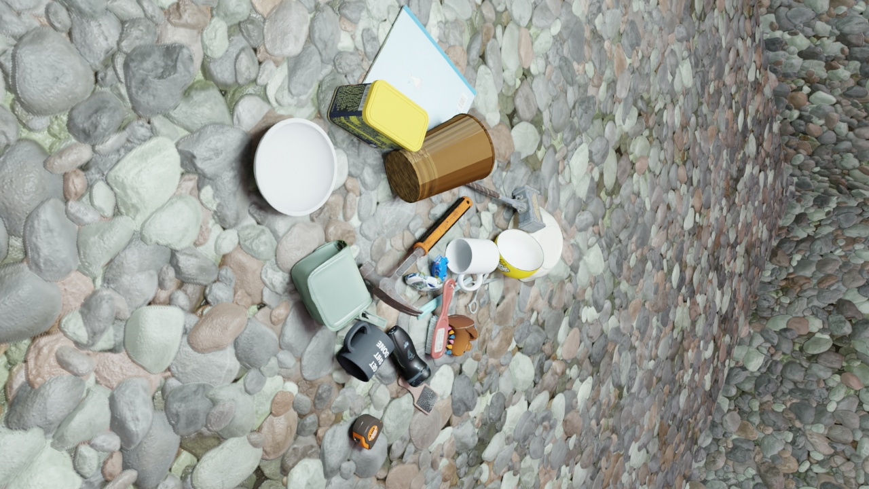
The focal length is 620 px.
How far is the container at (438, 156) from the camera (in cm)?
115.0
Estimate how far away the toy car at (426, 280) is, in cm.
122.3
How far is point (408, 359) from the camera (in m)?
1.176
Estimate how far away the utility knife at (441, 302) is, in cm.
129.3
